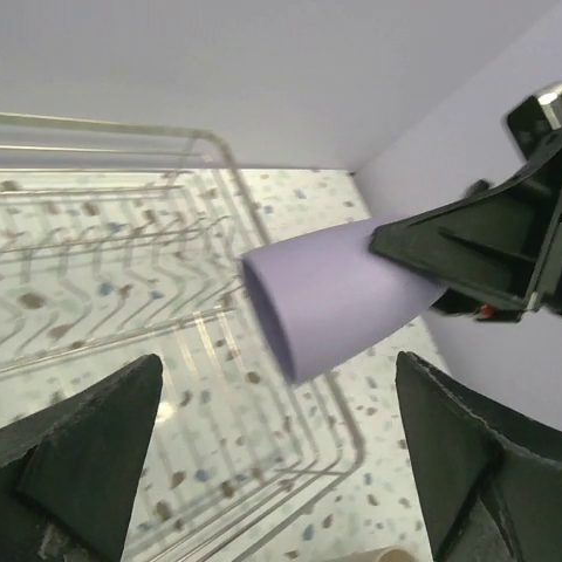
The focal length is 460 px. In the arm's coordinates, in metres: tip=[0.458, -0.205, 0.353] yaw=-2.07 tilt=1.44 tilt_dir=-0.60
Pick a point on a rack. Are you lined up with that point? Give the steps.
Rack: pixel (82, 254)
Going straight down, the gripper lands at: (57, 489)
Gap right in the picture ≈ -0.034 m, ignoring height (the point only appears right of the landing spot because of the viewpoint)
Gap up in the picture ≈ 0.227 m
Picture right, in the arm's axes = (cos(yaw), sin(yaw)) = (cos(-2.07), sin(-2.07)) = (-0.479, -0.878)
Picture up, in the arm's axes = (-sin(yaw), cos(yaw)) = (0.878, -0.479)
Move = gap right · picture right + gap up · picture up = -0.034 · (-0.479, -0.878) + 0.227 · (0.878, -0.479) = (0.216, -0.079) m
Goal = tip + move = (0.458, -0.205) + (0.216, -0.079) = (0.674, -0.284) m
Distance to move = √(0.216² + (-0.079)²) = 0.230 m
Lined up (within 0.02 m)? 0.230 ≥ 0.02, so no
